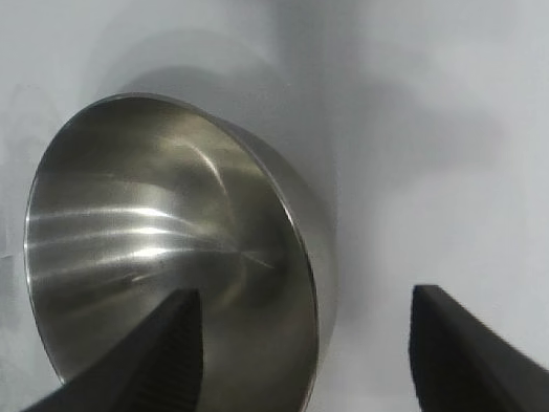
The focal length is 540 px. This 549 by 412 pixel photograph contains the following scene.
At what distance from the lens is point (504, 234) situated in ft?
0.595

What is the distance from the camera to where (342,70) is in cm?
20.3

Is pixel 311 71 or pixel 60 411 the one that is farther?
pixel 311 71

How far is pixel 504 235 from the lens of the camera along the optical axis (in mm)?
181

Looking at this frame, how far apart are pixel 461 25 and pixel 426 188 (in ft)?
0.189

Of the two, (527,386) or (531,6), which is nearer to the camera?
(527,386)

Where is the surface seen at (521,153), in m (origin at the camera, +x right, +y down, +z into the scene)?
(0.082, -0.017, 0.177)

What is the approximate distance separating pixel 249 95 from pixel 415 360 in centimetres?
13.7

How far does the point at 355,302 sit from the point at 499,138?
8.1cm

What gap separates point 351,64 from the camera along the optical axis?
201mm

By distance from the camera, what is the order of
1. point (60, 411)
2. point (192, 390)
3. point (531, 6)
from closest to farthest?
point (60, 411) < point (192, 390) < point (531, 6)

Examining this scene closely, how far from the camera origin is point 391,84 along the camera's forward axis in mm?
195

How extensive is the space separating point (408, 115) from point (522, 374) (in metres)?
0.127

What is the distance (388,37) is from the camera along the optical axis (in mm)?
195

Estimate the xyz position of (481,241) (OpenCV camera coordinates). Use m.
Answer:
(0.072, 0.012, 0.185)

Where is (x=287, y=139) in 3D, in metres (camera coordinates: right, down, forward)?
(0.005, -0.027, 0.216)

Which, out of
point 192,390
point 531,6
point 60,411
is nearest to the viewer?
point 60,411

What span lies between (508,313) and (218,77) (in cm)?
14.5

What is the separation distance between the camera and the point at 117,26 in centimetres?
24.7

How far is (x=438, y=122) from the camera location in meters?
0.188

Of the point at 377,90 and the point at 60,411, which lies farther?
the point at 377,90

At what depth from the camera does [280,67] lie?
21.4 centimetres

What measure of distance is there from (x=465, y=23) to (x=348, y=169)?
0.066 metres
